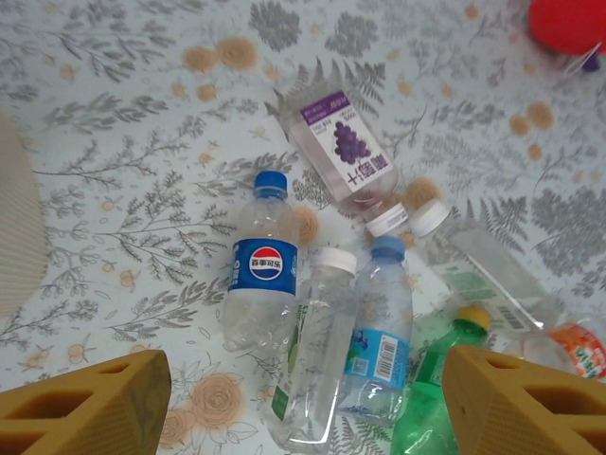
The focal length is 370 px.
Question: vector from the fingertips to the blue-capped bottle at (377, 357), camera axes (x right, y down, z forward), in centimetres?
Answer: (5.8, 6.4, 19.0)

